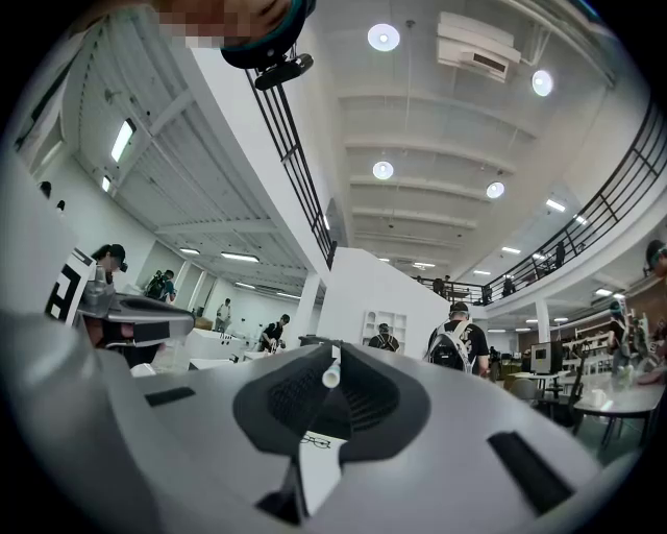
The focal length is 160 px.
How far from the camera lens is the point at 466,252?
699.1 centimetres

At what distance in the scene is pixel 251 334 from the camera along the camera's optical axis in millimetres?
6019

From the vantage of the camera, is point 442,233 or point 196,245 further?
point 442,233

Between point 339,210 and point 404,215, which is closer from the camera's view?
point 339,210

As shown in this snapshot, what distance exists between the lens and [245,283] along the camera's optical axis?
20.346 ft

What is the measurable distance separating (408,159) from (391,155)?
0.579 m

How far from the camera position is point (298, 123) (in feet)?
7.695

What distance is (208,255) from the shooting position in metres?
4.679

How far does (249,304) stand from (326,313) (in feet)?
14.811

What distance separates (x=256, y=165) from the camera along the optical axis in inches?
53.20

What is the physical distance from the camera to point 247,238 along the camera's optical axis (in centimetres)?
319.1

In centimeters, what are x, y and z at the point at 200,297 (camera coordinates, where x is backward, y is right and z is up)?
(-555.8, -594.9, -141.4)

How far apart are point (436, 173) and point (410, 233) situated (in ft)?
10.686

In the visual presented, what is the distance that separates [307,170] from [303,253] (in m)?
1.601

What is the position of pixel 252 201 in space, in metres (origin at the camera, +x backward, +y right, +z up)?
(-2.150, -1.284, 0.977)

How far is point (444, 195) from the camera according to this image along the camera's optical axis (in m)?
5.196

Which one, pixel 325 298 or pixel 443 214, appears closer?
pixel 325 298

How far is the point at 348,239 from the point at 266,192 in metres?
5.668

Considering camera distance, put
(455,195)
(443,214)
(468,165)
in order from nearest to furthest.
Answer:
(468,165), (455,195), (443,214)

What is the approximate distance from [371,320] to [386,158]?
5157 mm

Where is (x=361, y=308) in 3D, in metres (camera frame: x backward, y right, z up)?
(-3.956, 0.635, -1.104)

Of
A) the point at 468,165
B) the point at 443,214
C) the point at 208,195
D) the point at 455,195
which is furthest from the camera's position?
the point at 443,214

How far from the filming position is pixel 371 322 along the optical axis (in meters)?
3.693
